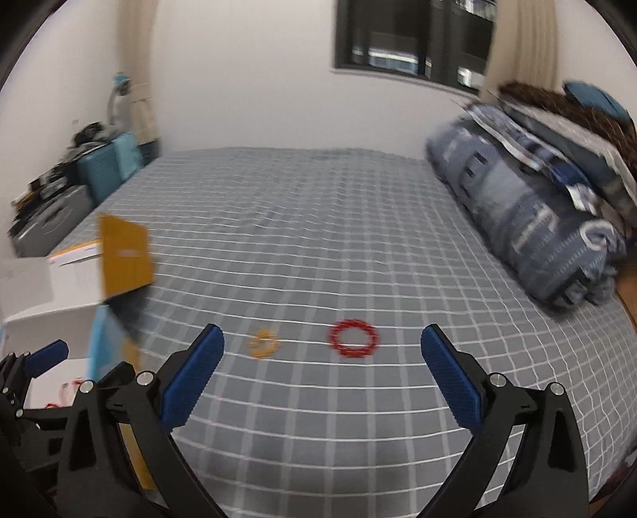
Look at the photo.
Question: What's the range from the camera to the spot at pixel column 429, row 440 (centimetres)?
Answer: About 22.5 centimetres

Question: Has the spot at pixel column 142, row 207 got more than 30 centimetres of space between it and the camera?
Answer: Yes

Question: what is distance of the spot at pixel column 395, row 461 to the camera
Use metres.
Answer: About 0.207 metres

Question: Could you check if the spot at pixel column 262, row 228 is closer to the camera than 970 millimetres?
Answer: Yes

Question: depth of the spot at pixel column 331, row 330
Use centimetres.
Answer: About 36.7 centimetres

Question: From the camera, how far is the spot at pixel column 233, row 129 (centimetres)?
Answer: About 100.1 centimetres

